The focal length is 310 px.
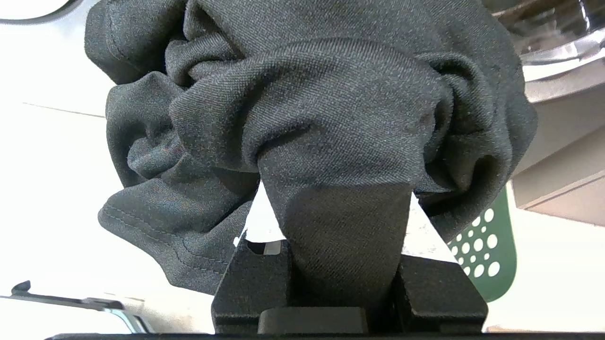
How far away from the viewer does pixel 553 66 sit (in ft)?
1.212

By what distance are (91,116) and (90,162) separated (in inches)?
5.02

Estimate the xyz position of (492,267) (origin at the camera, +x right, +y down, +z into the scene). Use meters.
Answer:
(0.257, 0.131, 0.416)

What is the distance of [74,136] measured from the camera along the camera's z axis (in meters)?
0.744

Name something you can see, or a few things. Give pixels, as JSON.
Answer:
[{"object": "dark garment", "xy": [302, 123]}]

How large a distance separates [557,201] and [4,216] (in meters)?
1.221

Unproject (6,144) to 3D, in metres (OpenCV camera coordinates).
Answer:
(-0.720, -0.068, 0.721)

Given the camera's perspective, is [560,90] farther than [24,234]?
No

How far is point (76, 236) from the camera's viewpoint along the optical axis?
639 millimetres

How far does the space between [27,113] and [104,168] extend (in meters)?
0.275

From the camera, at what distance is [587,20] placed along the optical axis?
1.073ft

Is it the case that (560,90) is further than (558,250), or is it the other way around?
(558,250)

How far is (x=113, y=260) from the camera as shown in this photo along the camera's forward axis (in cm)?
62.3

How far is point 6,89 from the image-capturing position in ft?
2.312

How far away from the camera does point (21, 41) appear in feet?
1.785

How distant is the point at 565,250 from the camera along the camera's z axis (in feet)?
2.297

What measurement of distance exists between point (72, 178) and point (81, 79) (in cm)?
23.3
